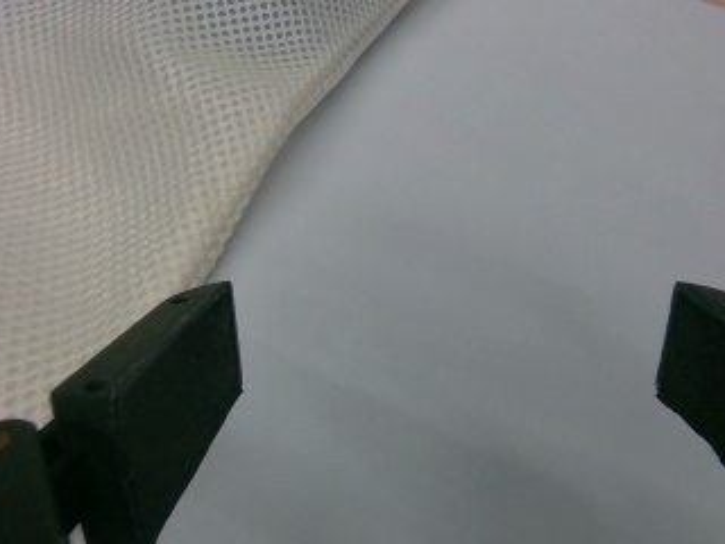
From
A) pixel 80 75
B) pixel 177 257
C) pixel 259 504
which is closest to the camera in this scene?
pixel 259 504

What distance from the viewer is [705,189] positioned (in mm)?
186

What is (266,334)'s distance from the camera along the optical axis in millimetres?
136

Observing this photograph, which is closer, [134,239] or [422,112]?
[134,239]

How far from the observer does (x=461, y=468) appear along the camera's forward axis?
11.8 cm

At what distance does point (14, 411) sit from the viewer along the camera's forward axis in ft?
0.358

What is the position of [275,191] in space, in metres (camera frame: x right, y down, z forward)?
(-0.028, -0.027, 0.167)

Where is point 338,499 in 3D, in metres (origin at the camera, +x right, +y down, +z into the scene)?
(-0.005, 0.052, 0.113)

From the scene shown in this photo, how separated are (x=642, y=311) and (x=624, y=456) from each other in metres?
0.049

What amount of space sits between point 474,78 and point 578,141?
0.055 meters

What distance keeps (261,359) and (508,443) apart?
6.7cm

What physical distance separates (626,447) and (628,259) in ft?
0.220

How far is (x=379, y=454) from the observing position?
11.9cm

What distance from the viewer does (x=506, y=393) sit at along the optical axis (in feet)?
0.427

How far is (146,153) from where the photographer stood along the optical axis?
0.530ft

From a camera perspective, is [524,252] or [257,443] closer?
[257,443]

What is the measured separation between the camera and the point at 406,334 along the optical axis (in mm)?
139

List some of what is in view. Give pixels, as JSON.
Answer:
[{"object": "mesh", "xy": [98, 193]}]
